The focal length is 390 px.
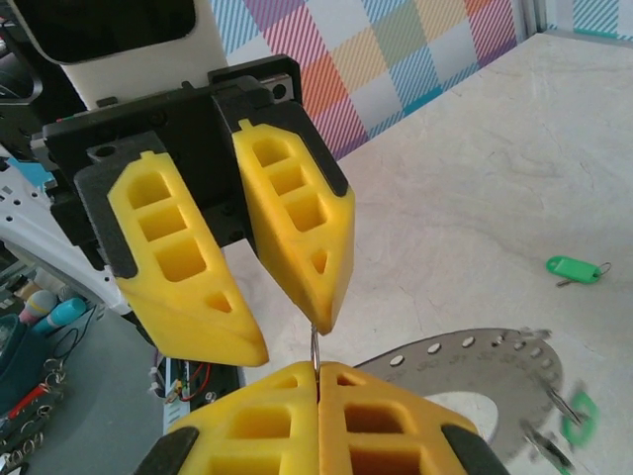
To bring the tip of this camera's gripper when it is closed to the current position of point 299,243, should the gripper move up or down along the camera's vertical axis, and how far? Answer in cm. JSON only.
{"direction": "up", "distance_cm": 3.4}

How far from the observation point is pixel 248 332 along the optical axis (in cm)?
9.2

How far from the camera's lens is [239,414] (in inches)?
2.74

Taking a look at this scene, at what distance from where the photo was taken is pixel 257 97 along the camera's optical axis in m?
0.134

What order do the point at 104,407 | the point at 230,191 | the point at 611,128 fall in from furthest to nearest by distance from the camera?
the point at 104,407
the point at 611,128
the point at 230,191

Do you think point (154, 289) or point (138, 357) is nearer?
point (154, 289)

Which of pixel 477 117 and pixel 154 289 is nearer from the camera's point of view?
pixel 154 289

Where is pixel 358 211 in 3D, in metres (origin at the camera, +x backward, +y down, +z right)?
(-0.610, -0.043, 0.073)

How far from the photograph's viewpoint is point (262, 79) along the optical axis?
155 millimetres

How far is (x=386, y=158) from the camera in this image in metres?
0.669

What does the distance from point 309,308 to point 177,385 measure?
0.495 metres

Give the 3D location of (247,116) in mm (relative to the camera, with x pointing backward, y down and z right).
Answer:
(-128, -40, -21)

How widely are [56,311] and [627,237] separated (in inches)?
37.32

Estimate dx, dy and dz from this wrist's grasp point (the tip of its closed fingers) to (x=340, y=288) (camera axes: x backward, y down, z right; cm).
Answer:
(-1.2, -2.2, 0.6)

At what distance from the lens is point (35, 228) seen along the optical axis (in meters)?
0.399

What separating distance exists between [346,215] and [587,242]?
397 millimetres

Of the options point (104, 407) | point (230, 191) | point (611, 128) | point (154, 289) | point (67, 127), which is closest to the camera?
point (154, 289)

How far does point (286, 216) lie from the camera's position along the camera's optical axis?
0.360 feet

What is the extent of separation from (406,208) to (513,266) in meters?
0.182

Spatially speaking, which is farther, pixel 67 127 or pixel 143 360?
pixel 143 360

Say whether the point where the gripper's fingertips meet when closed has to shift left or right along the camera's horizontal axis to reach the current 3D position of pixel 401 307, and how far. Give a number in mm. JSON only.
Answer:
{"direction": "right", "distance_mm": 103}

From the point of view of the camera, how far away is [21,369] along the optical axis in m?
0.685

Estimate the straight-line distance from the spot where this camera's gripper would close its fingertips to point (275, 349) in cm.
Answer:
42.6

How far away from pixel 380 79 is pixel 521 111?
0.266 metres

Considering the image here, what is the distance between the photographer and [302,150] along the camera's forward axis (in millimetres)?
122

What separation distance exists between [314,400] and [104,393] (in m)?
0.667

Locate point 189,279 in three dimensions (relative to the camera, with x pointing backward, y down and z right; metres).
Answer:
(-0.096, 0.010, -0.030)
